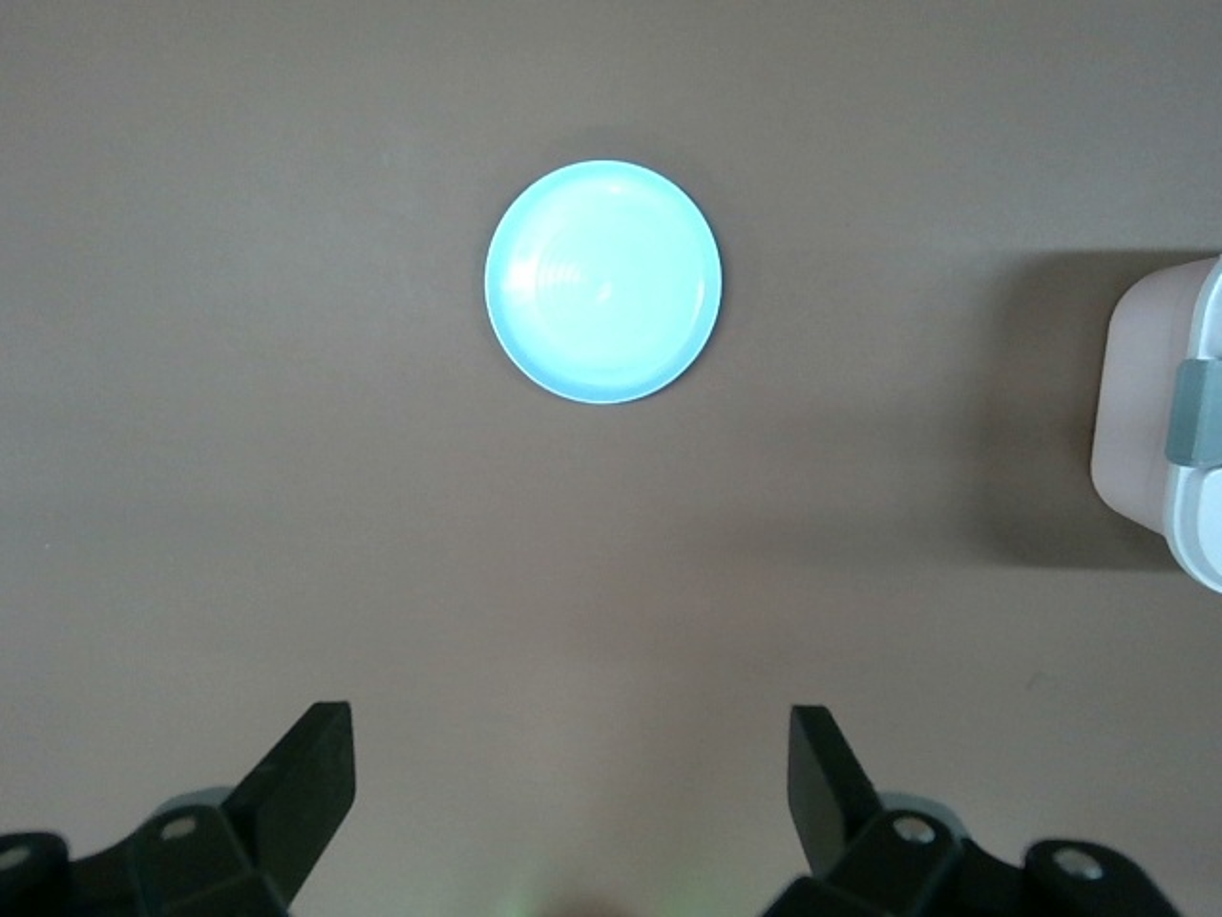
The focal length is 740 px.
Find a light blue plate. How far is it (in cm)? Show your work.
Location: (604, 266)
Endpoints: (603, 161), (603, 402)
Apparent size = 402 - 161 = 241 px
Physical size ≈ 18.5 cm
Depth = focal length · physical size / apparent size = 740 · 18.5 / 241 = 56.8 cm
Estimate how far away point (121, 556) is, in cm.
65.7
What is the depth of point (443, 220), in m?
0.59
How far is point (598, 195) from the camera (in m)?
0.57
